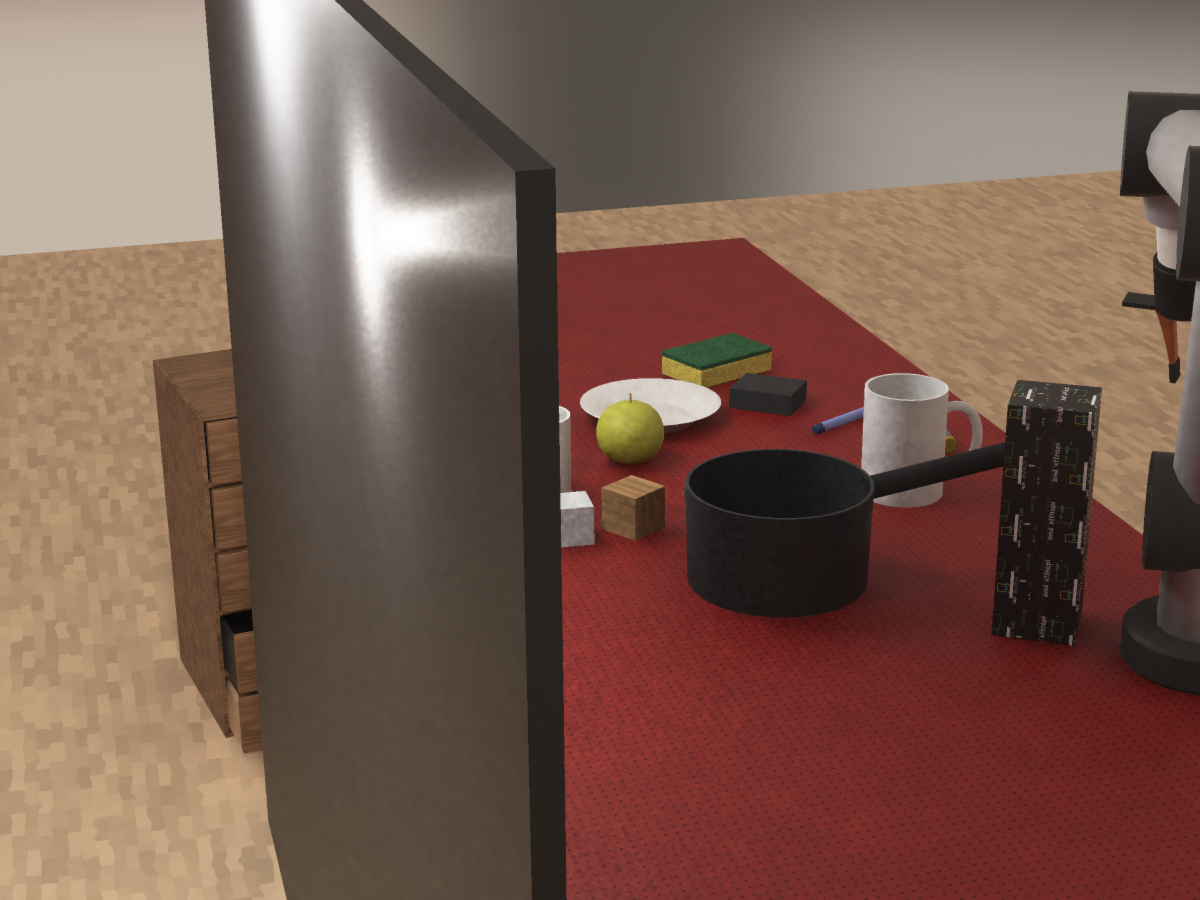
Of the block at pixel 576,519 and the pen at pixel 838,421, the one in front from the camera's view is the block.
Seen from the camera, the plate at pixel 659,393 lies at a depth of 2.3m.
Pixel 101,662 is at a depth of 3.6m.
Taking depth into account, the block at pixel 576,519 and the pen at pixel 838,421 are 0.4m apart.
